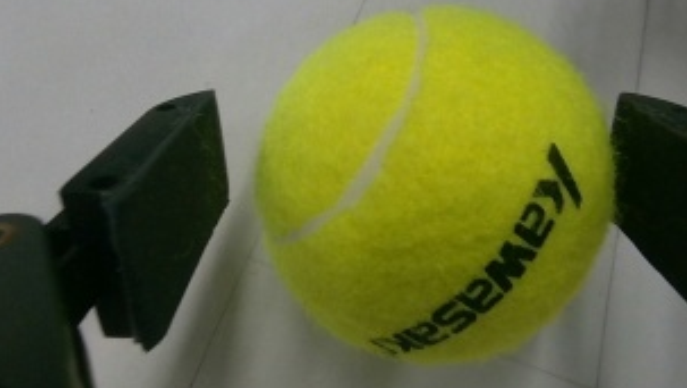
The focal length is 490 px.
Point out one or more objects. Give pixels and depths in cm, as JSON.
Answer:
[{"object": "yellow tennis ball", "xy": [436, 187], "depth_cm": 6.4}]

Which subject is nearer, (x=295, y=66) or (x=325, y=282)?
(x=325, y=282)

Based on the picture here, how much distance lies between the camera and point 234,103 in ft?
0.435

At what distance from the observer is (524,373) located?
120 mm

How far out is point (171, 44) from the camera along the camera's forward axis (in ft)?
0.444

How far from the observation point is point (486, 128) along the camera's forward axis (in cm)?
6.5

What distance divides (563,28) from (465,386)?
11.9 centimetres

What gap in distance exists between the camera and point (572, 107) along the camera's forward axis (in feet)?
0.233

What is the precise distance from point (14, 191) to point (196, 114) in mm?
58

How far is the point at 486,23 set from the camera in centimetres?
7.2

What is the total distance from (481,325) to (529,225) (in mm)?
18

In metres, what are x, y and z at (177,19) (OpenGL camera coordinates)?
(-0.046, 0.049, -0.138)

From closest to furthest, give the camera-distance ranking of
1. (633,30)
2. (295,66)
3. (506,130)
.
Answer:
(506,130)
(295,66)
(633,30)

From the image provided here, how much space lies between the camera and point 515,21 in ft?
0.512

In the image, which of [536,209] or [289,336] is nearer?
[536,209]

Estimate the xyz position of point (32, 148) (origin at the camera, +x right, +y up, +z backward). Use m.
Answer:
(-0.074, 0.011, -0.121)

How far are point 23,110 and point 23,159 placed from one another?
13 mm

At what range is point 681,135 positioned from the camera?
75 millimetres
